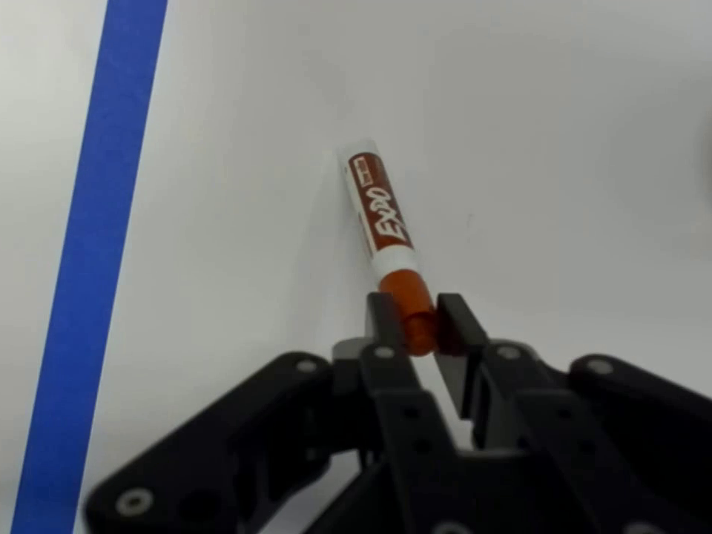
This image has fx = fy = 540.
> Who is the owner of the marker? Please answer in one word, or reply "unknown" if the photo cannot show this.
Unknown
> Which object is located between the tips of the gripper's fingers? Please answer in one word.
Marker
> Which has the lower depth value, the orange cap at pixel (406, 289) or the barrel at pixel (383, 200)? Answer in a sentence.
The orange cap is nearer.
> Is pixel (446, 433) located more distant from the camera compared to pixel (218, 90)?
no
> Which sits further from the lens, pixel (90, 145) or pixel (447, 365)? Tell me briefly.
Farther: pixel (90, 145)
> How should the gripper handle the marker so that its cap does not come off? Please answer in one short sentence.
It should grip the marker gently around its body rather than pulling on the cap.
